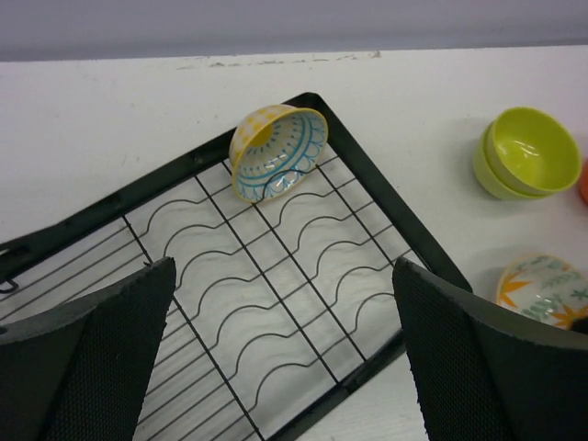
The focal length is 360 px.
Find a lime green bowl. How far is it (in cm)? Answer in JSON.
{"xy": [531, 152], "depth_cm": 45.2}
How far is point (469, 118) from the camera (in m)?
0.504
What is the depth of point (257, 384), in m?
0.359
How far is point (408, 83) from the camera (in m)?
0.510
